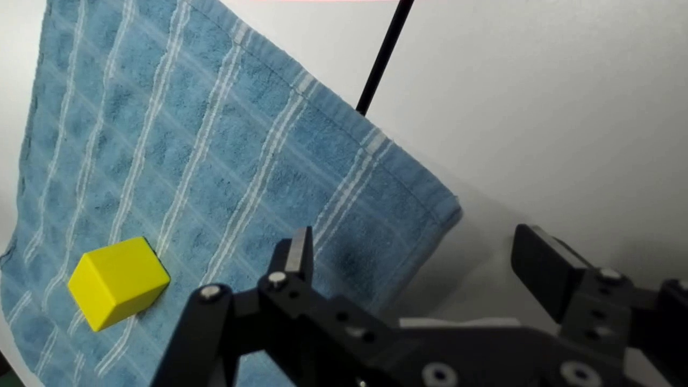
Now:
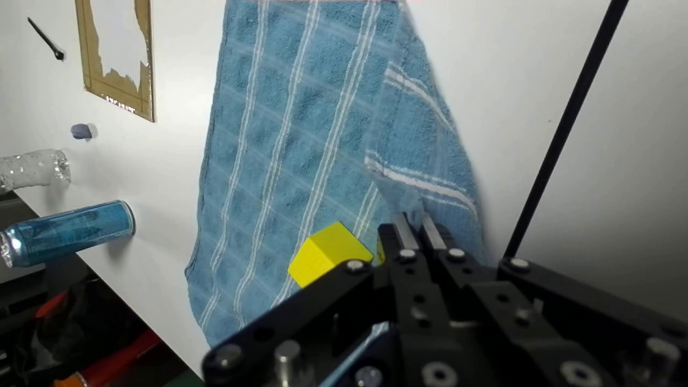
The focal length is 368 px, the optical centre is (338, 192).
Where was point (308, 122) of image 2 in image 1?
[120, 122]
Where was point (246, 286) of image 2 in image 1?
[55, 287]
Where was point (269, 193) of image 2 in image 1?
[83, 191]
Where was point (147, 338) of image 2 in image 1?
out of view
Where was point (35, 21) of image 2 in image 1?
out of view
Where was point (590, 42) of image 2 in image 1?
[353, 105]
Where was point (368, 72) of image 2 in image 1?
[173, 84]
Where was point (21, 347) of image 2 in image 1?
out of view
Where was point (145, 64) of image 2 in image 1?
out of view
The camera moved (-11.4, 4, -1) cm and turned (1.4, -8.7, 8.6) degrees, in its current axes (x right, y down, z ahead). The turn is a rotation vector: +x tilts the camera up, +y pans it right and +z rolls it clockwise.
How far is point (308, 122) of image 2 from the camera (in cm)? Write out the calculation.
Match in image 1: (120, 122)
Lens distortion: small
Corrected for the turn = (120, 122) rotated by (-1.4, 8.7, -8.6) degrees = (184, 163)
Parallax in x = 184 - 308 = -124 px
Pixels from centre = 184 - 338 = -154 px
Depth = (focal length * move right - pixels from centre * move ahead) / parallax = (368 * (-11.4) - (-154) * (-1)) / (-124) = (-4195.2 - 154) / (-124) = -4349.2 / (-124) = 35.1 cm
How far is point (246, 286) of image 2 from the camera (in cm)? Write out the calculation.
Match in image 1: (55, 287)
Lens distortion: small
Corrected for the turn = (55, 287) rotated by (-1.4, 8.7, -8.6) degrees = (149, 321)
Parallax in x = 149 - 246 = -97 px
Pixels from centre = 149 - 338 = -189 px
Depth = (focal length * move right - pixels from centre * move ahead) / parallax = (368 * (-11.4) - (-189) * (-1)) / (-97) = (-4195.2 - 189) / (-97) = -4384.2 / (-97) = 45.2 cm
